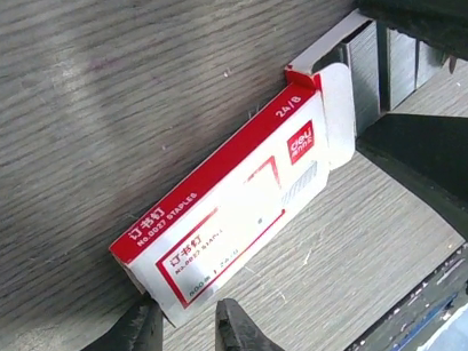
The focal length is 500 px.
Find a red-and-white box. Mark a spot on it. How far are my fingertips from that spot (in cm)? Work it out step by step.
Where the fingertips would meet: pixel (182, 305), depth ~ 14.9 cm
Red-and-white box: pixel (213, 222), depth ~ 12.9 cm
Ahead = object depth - fingertip depth = 12.9 - 14.9 = -2.0 cm
Right of the fingertips ~ 0.8 cm
Down from the fingertips ~ -2.4 cm
Straight-line distance = sqrt(ahead**2 + right**2 + down**2) = sqrt((-2.0)**2 + 0.8**2 + (-2.4)**2) = 3.2 cm
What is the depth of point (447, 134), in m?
0.15
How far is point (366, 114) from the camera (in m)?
0.16
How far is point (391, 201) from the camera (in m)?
0.23
